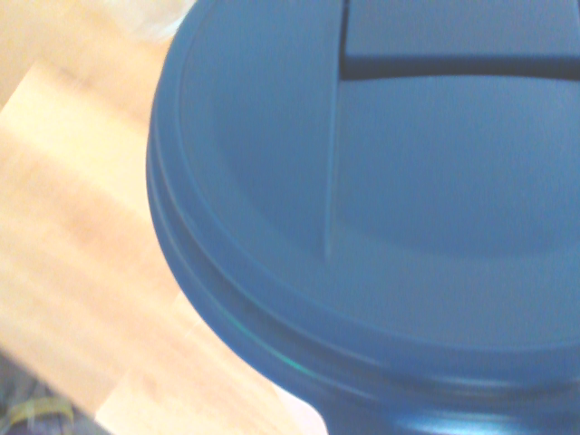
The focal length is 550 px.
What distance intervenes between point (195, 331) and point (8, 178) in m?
0.187

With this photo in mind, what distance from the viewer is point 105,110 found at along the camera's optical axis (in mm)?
428

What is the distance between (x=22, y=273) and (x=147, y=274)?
96mm

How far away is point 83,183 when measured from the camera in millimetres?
421

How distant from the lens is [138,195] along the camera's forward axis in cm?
41.4

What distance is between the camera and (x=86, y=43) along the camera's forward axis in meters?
0.433

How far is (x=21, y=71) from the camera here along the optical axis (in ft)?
1.429

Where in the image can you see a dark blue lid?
(381,227)

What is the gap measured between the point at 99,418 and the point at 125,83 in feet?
0.823

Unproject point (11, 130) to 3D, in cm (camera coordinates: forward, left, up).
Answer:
(43.0, 21.7, 6.3)

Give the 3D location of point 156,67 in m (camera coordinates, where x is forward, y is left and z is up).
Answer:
(0.427, 0.104, 0.112)

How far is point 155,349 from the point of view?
40.1 centimetres

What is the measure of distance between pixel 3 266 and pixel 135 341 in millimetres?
118

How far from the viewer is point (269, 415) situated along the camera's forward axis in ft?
1.261

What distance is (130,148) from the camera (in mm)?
421
